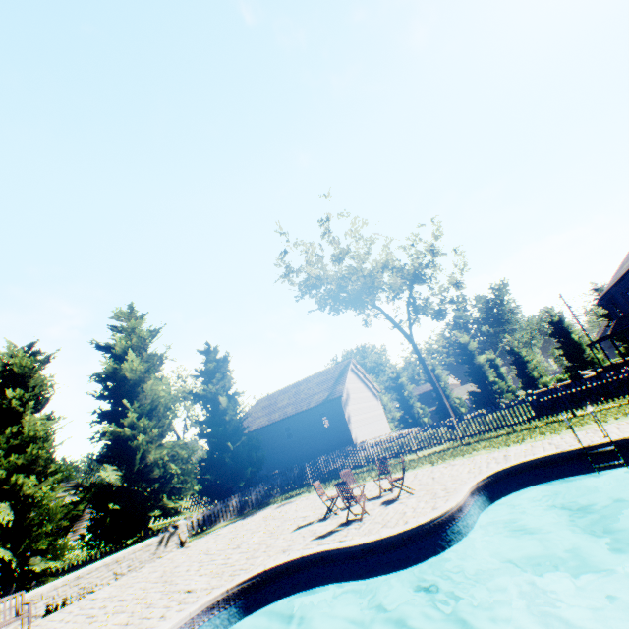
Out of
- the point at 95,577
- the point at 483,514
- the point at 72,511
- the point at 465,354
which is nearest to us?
the point at 483,514

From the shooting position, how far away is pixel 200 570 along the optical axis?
9.37m

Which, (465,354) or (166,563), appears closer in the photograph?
(166,563)

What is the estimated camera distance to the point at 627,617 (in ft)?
20.5

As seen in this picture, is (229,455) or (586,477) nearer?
(586,477)

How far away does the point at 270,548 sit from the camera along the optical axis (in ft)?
30.3

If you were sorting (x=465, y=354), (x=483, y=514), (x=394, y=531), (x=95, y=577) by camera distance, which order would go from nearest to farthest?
(x=394, y=531), (x=483, y=514), (x=95, y=577), (x=465, y=354)

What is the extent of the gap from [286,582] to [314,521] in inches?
132

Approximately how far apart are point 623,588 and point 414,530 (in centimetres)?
478

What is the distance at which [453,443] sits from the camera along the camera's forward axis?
59.6ft

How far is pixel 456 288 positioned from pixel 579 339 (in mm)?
19555

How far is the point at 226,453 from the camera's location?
21906 millimetres

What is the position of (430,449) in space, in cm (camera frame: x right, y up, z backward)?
(713, -827, -1925)

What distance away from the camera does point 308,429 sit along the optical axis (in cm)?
3428

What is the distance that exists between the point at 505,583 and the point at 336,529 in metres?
4.34

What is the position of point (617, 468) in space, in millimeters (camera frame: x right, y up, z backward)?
(8338, -4230, -8648)

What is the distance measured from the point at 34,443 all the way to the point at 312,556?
12.9 m

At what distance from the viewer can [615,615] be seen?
6387mm

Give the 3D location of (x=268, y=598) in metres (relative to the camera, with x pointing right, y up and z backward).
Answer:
(-1.08, -6.68, -7.41)

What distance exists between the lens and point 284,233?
1256 inches

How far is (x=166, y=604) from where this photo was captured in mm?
7465

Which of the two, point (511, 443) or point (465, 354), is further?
point (465, 354)

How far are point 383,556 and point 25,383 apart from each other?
16409mm
